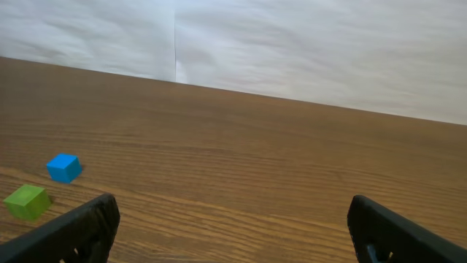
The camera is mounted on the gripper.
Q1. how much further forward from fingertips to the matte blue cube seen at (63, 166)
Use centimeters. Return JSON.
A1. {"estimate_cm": 18}

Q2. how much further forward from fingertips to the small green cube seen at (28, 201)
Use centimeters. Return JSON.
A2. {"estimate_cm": 11}

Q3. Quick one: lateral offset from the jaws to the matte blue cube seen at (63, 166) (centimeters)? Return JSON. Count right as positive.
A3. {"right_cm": -22}

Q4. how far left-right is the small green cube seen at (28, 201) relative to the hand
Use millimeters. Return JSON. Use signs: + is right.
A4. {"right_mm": -225}

